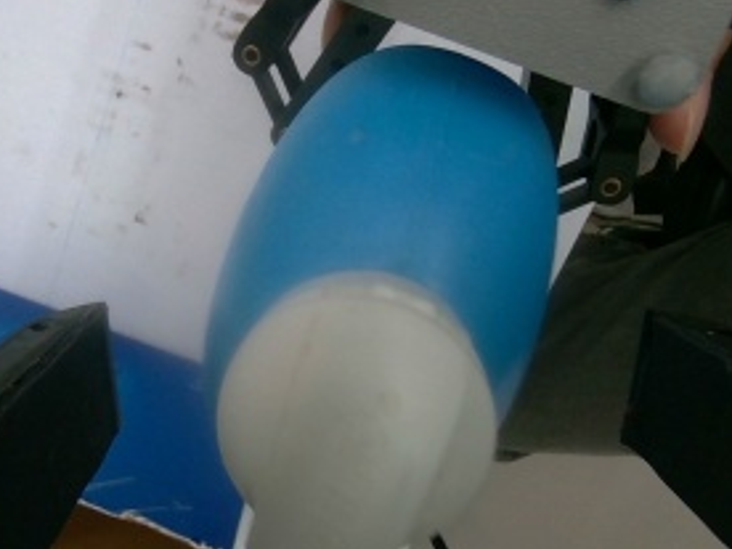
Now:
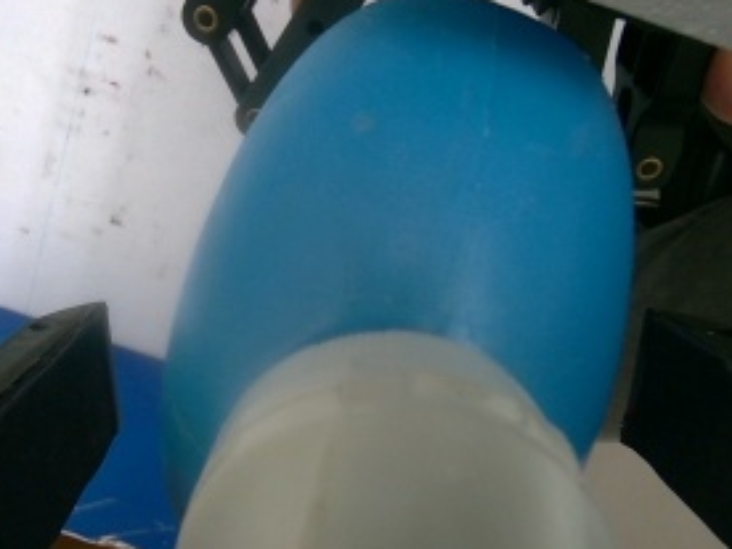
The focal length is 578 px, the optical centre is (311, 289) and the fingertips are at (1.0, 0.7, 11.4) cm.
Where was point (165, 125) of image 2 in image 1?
[193, 130]
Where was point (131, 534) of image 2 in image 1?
[151, 510]
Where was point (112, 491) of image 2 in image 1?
[131, 471]
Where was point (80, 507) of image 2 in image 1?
[100, 486]
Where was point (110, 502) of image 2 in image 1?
[129, 480]
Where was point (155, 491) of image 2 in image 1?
[171, 473]
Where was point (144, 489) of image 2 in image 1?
[161, 469]
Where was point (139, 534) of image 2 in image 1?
[158, 510]
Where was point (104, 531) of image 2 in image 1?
[125, 506]
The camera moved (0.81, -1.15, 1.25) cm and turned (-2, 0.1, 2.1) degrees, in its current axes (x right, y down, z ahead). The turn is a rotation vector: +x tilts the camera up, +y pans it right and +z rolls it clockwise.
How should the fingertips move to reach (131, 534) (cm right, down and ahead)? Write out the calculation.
In image 1: (151, 510)
Lens distortion: small
Corrected for the turn = (151, 510) rotated by (2, -0.1, -2.1) degrees = (160, 493)
Parallax in y = 493 - 534 = -41 px
Pixels from centre = 493 - 289 = 204 px
Depth = (focal length * move down - pixels from centre * move ahead) / parallax = (578 * (-1.15) - 204 * 1.25) / (-41) = (-664.7 - 255) / (-41) = -919.7 / (-41) = 22.4 cm
Right of the camera = (x - centre x) * depth / focal length = (131 - 311) * 22.4 / 578 = -7.0 cm
Down from the camera = (y - centre y) * depth / focal length = (534 - 289) * 22.4 / 578 = 9.5 cm
Offset = (right, down, depth) - fingertips = (-7.0, 9.5, 22.4) - (1.0, 0.7, 11.4) = (-8.0, 8.8, 11.0) cm
Between the fingers? no
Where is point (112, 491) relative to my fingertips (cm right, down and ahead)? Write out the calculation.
In image 1: (131, 471)
Lens distortion: small
Corrected for the turn = (131, 471) rotated by (2, -0.1, -2.1) degrees = (138, 456)
Parallax in y = 456 - 491 = -35 px
Pixels from centre = 456 - 289 = 167 px
Depth = (focal length * move down - pixels from centre * move ahead) / parallax = (578 * (-1.15) - 167 * 1.25) / (-35) = (-664.7 - 208.75) / (-35) = -873.45 / (-35) = 25.0 cm
Right of the camera = (x - centre x) * depth / focal length = (112 - 311) * 25.0 / 578 = -8.6 cm
Down from the camera = (y - centre y) * depth / focal length = (491 - 289) * 25.0 / 578 = 8.7 cm
Offset = (right, down, depth) - fingertips = (-8.6, 8.7, 25.0) - (1.0, 0.7, 11.4) = (-9.6, 8.0, 13.6) cm
Between the fingers? no
